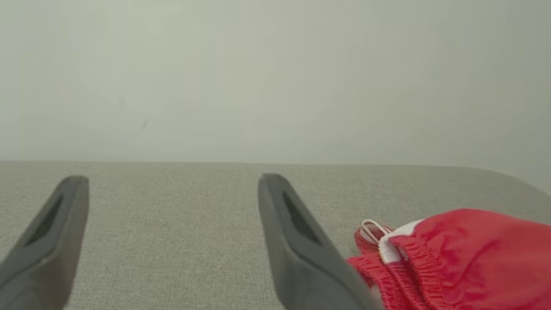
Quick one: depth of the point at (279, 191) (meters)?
0.104
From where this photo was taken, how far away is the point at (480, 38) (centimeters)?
63.9
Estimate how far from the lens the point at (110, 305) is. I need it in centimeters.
28.2
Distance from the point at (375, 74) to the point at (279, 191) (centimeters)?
57.0
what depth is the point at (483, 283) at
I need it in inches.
10.6
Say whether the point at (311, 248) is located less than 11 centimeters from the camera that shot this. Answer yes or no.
yes
